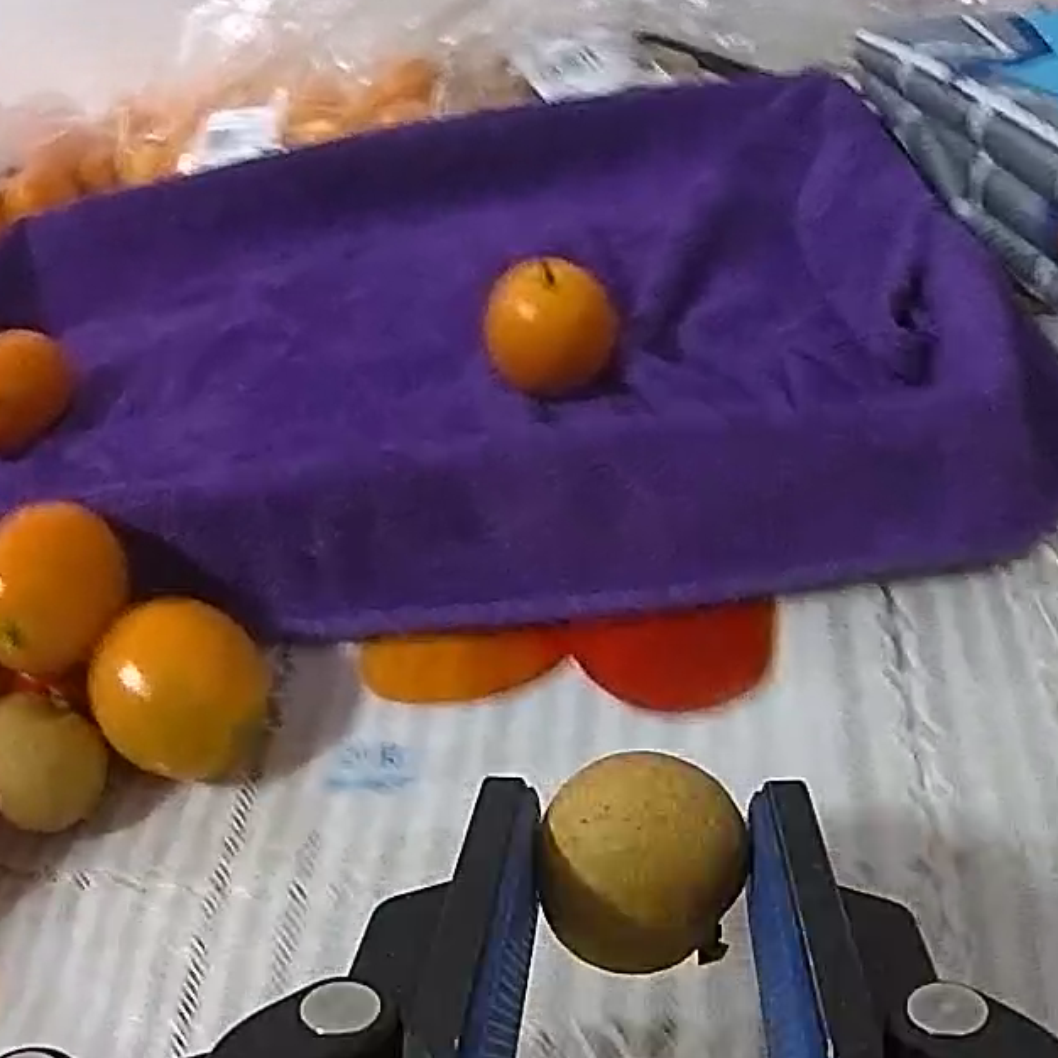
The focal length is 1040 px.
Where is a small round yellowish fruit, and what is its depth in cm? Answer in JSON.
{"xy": [641, 866], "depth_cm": 10.6}
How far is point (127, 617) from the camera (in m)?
0.177
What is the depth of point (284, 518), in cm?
19.1
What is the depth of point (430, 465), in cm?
18.6
